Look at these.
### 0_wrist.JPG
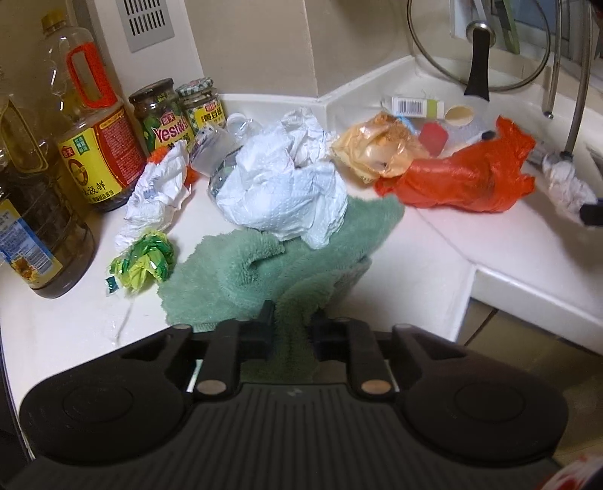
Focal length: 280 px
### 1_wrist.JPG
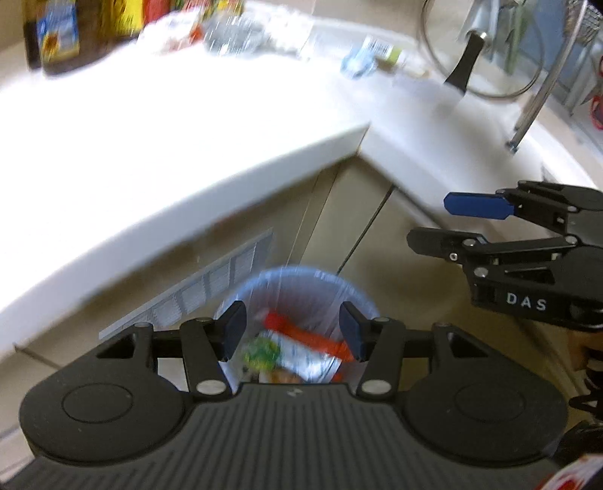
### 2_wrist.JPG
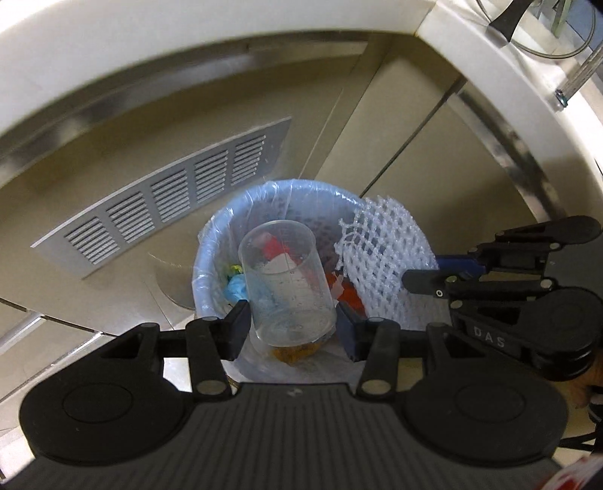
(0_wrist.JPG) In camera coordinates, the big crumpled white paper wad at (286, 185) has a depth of 187 mm.
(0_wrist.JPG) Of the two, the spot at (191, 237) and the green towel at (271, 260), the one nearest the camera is the green towel at (271, 260).
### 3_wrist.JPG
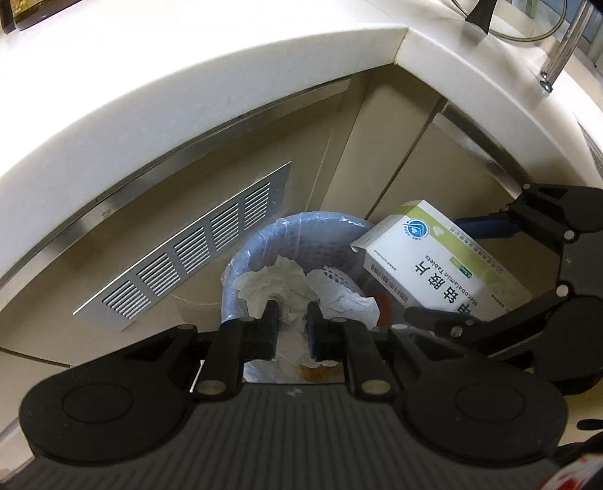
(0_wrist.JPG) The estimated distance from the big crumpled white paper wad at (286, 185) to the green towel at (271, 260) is 53 mm.
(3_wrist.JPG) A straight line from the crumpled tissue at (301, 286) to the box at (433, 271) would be 92 mm long.
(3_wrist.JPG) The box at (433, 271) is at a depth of 174 mm.
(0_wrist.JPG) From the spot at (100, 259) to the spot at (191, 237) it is 120 mm.
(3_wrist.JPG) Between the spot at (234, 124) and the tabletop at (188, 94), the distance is 65 mm.
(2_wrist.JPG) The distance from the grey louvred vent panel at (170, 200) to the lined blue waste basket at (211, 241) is 68 mm.
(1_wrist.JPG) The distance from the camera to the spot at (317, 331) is 498 mm.
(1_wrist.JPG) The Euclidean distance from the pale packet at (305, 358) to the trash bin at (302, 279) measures 132 mm.
